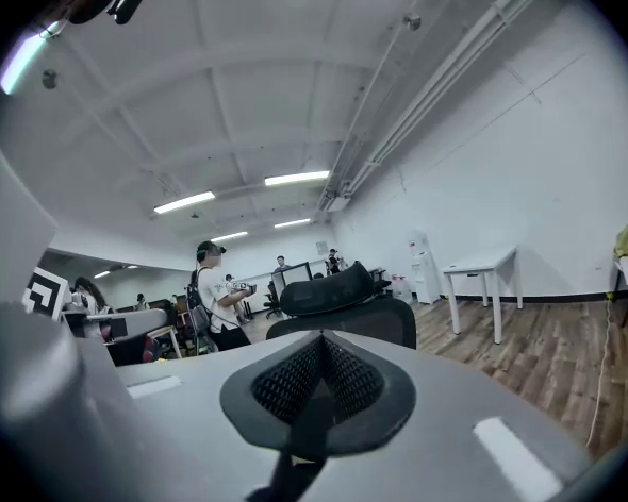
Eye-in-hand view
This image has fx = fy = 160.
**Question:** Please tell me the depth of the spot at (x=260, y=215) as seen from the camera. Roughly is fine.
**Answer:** Maybe 533 centimetres.

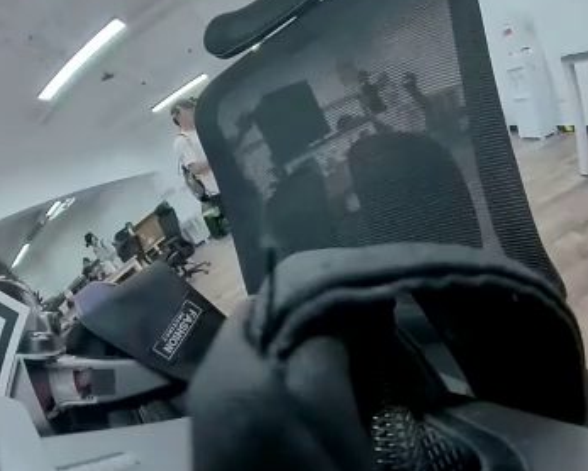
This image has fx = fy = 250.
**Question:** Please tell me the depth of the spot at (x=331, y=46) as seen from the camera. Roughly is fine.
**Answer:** Maybe 32 centimetres.

